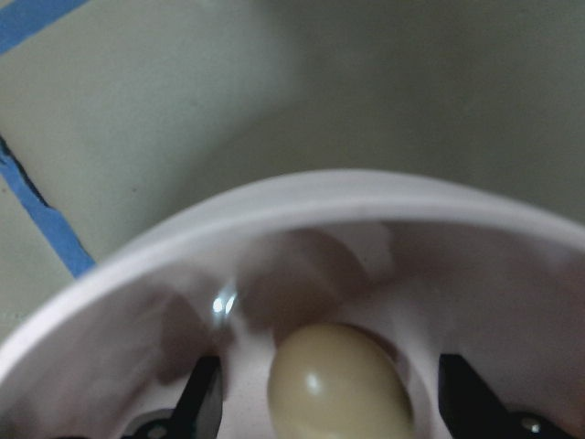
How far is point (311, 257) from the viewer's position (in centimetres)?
13.7

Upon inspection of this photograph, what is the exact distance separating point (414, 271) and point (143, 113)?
0.10 metres

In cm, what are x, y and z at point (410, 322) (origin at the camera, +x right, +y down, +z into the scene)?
(3.9, 3.4, 14.1)

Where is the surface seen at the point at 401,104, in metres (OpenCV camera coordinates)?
(0.033, -0.036, 0.130)

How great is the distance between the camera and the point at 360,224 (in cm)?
13.3

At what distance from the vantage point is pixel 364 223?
133mm

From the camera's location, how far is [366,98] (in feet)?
0.42

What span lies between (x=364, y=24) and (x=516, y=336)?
0.11 m

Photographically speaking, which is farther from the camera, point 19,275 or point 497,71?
point 19,275

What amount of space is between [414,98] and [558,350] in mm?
89

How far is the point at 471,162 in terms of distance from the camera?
13.6 cm

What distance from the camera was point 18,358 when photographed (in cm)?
14.3

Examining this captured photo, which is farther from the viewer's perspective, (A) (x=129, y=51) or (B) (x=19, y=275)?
(B) (x=19, y=275)

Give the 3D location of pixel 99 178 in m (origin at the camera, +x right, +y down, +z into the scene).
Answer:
(-0.063, -0.014, 0.137)

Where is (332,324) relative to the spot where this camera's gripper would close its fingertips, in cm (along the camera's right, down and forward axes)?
(0.0, -2.4, -2.1)

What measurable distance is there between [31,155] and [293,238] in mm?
87

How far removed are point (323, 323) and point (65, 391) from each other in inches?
3.40

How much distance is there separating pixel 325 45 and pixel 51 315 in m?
0.13

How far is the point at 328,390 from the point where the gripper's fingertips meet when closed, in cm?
4.1

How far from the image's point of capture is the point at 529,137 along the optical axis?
0.438 feet

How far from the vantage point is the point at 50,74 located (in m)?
0.13

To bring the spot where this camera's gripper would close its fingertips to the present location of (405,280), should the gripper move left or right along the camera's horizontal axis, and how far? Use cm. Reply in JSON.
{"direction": "right", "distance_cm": 2.3}

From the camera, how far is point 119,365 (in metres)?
0.14
